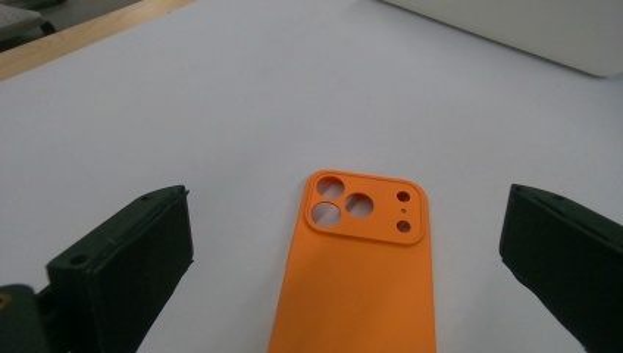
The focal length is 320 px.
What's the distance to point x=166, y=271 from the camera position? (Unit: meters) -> I'd estimate 0.077 m.
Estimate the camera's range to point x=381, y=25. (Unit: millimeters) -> The depth is 336 mm.
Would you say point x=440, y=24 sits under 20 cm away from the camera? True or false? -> false
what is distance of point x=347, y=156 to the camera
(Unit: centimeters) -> Point x=347, y=156 sits about 22.6 cm away.
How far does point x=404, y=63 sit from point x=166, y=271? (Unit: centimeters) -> ~27.9 cm
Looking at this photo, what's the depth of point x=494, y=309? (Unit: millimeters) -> Depth: 164 mm.
